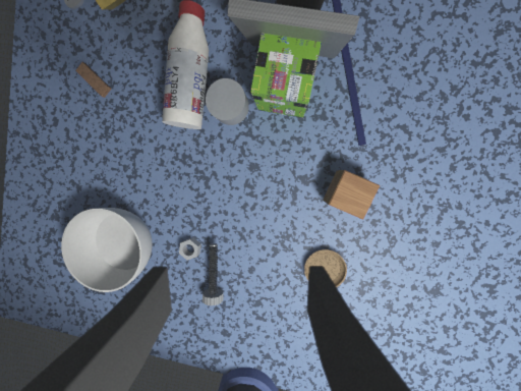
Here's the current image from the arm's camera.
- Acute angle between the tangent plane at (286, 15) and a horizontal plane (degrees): 16
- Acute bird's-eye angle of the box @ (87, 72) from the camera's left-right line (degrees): 44
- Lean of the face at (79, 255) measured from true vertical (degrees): 11
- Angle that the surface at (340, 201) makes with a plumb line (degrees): 90
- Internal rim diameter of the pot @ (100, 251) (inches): 4
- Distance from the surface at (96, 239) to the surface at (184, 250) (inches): 5
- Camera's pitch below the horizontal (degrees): 82
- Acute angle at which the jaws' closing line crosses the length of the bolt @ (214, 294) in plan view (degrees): 88
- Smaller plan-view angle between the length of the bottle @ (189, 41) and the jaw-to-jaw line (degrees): 83
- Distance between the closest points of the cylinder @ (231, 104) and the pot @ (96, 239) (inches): 7
